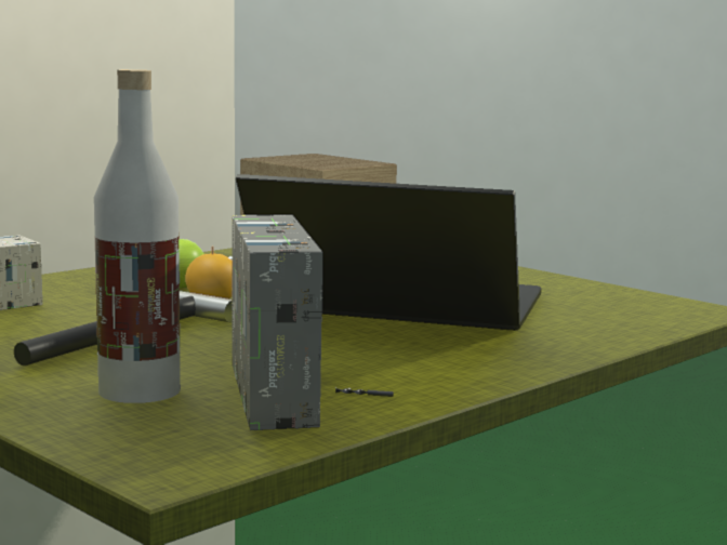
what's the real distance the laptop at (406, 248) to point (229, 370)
about 0.26m
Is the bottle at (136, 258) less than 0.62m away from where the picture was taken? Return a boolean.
false
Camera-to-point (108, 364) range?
about 1.08m
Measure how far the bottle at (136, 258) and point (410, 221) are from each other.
about 0.36m
